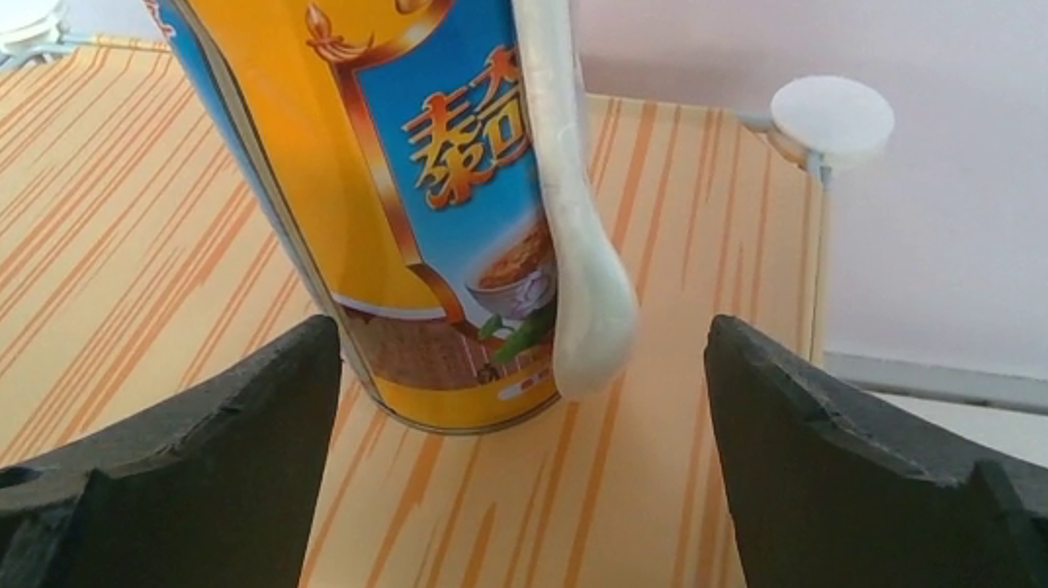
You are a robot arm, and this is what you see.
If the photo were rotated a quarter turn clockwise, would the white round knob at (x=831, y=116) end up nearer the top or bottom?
bottom
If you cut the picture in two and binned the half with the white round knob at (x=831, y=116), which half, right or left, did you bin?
right
